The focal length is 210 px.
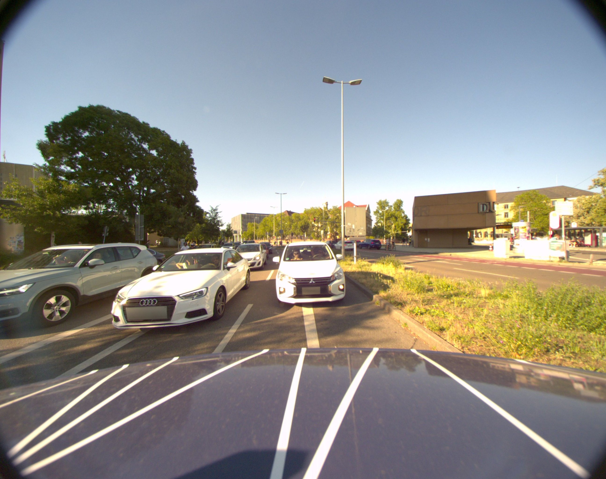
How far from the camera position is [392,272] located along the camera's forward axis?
9.14 metres

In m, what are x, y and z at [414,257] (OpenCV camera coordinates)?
(9.50, 1.34, 18.38)

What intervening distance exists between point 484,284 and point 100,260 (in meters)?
12.1

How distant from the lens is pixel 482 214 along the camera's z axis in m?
27.4

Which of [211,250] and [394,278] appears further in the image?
[211,250]

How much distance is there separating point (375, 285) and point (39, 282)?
8052 millimetres

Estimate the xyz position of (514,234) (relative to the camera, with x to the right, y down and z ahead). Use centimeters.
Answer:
(1903, -68, 1923)

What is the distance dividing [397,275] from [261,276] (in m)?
6.11

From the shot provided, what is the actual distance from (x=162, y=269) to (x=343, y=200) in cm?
1136

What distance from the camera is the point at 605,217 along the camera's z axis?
1943 inches

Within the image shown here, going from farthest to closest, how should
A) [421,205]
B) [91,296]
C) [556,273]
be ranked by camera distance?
1. [421,205]
2. [556,273]
3. [91,296]

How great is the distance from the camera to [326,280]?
466 centimetres

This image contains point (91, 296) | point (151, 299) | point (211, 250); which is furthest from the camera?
point (211, 250)

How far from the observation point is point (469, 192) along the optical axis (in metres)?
27.9

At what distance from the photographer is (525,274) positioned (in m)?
9.41

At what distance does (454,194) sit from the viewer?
28.6 m

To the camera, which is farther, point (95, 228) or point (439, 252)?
point (95, 228)

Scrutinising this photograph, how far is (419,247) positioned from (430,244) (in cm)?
153

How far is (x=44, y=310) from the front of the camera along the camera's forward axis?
405 centimetres

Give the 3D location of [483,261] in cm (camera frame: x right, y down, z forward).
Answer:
(1205, 133, 1428)

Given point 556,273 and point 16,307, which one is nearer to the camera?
point 16,307

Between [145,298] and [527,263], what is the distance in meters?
18.2

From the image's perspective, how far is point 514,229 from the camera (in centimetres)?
1931
